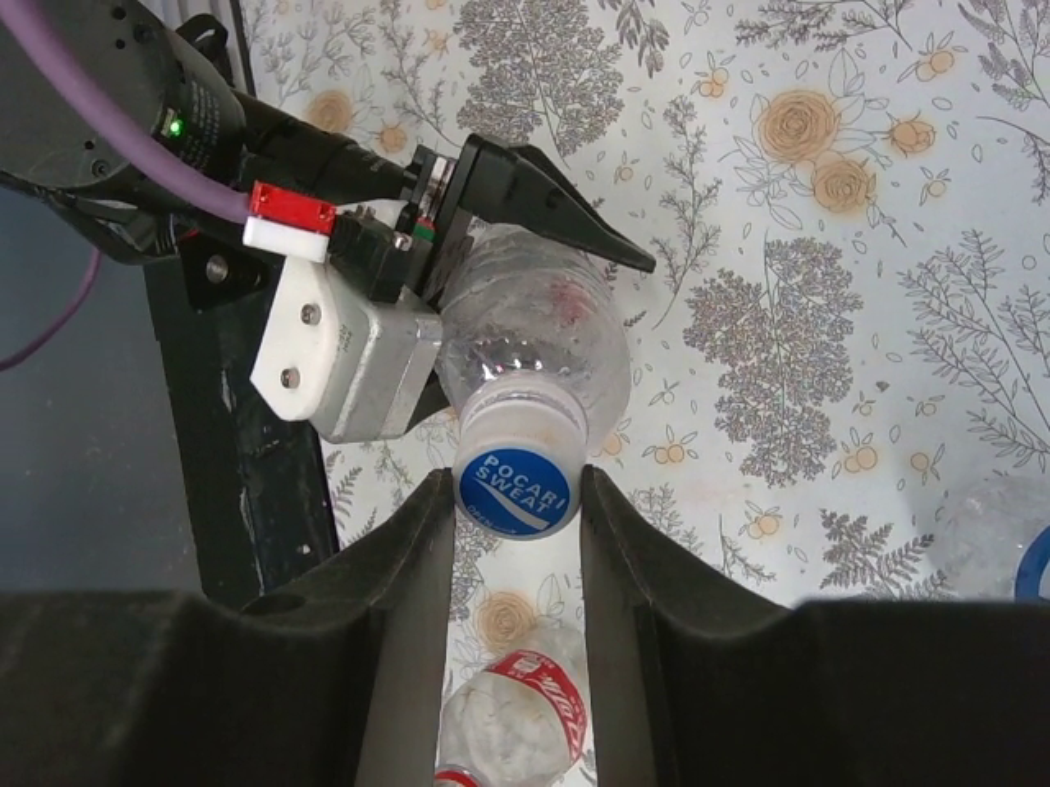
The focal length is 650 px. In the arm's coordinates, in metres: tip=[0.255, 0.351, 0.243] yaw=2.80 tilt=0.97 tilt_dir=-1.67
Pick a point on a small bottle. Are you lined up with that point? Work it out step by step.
Small bottle: at (534, 361)
Going straight down, the gripper lands at: (519, 483)
Offset right in the picture ≈ -0.002 m
Offset up in the picture ≈ 0.030 m
Picture right, in the arm's axes = (cos(yaw), sin(yaw)) = (cos(2.80), sin(2.80)) = (-0.942, 0.335)
Picture up, in the arm's axes = (-sin(yaw), cos(yaw)) = (-0.335, -0.942)
Move = offset right * picture right + offset up * picture up = -0.002 * (-0.942, 0.335) + 0.030 * (-0.335, -0.942) = (-0.008, -0.029) m
New position = tip + move = (0.255, 0.351) + (-0.008, -0.029) = (0.247, 0.322) m
Length of the move = sqrt((-0.008)^2 + (-0.029)^2) = 0.030 m
Lined up (within 0.02 m)? 0.030 >= 0.02, so no
